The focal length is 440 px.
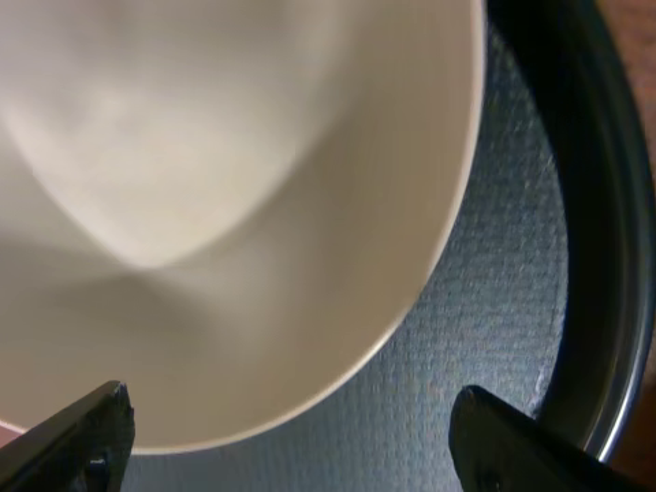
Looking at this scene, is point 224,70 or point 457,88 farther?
point 224,70

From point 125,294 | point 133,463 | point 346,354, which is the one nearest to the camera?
point 346,354

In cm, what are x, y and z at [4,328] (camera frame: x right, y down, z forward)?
(-10.8, 2.8, 13.9)

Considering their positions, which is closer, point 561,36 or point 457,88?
point 457,88

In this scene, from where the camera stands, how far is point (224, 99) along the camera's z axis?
143 mm

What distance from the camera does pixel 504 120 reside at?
140 millimetres

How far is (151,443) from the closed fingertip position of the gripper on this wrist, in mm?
51

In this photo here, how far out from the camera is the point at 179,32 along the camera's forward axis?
0.137 metres

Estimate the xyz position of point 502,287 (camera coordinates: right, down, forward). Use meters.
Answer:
(0.060, 0.014, 0.158)

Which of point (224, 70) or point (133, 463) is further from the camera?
point (133, 463)

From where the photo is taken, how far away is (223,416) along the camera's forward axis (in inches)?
4.67

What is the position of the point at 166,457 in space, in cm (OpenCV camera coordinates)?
(-7.4, 9.7, 19.6)

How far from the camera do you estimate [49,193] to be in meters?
0.154

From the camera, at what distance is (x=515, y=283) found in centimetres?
15.7

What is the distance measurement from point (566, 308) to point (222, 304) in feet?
0.385

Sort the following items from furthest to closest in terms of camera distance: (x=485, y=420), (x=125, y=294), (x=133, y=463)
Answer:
(x=133, y=463)
(x=125, y=294)
(x=485, y=420)

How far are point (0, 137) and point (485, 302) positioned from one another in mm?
183

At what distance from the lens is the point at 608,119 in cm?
13.1

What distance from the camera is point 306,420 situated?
0.183m

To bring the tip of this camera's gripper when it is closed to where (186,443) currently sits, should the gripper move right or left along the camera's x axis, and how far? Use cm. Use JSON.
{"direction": "left", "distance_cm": 3.0}

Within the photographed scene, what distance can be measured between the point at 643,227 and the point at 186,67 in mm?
151

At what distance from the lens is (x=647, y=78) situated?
13.9cm

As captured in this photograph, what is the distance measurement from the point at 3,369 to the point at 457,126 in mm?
151

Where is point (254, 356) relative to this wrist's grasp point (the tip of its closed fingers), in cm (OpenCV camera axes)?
(-1.3, -0.3, 3.2)

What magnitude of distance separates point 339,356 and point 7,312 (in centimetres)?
11.7

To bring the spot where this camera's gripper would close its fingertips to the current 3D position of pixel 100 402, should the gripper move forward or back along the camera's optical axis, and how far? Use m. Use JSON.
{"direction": "back", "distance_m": 0.017}
